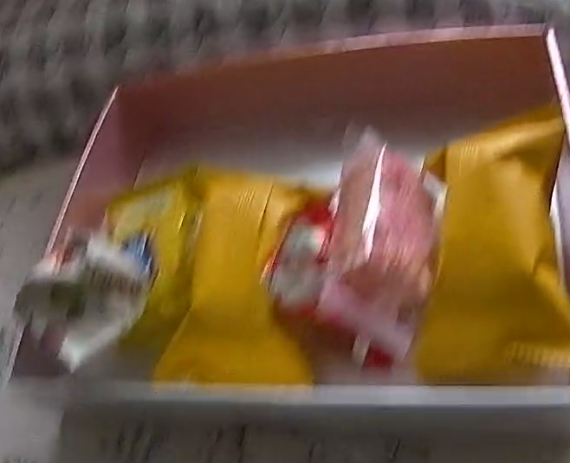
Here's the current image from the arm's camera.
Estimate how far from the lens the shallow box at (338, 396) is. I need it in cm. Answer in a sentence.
Along the camera's viewing axis, the shallow box at (338, 396) is 22 cm out.
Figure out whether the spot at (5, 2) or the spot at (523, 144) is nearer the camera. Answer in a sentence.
Between the spot at (523, 144) and the spot at (5, 2), the one closer to the camera is the spot at (523, 144).
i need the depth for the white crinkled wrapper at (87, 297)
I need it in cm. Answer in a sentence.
The white crinkled wrapper at (87, 297) sits 27 cm from the camera.
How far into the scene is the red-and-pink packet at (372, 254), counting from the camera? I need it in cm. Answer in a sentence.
Relative to the camera, the red-and-pink packet at (372, 254) sits at a depth of 24 cm.
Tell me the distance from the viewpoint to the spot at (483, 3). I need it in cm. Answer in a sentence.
From the lens, the spot at (483, 3) is about 33 cm away.
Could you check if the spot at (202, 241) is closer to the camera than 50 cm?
Yes.
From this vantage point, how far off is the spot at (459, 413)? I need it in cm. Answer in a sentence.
In this image, the depth of the spot at (459, 413) is roughly 22 cm.
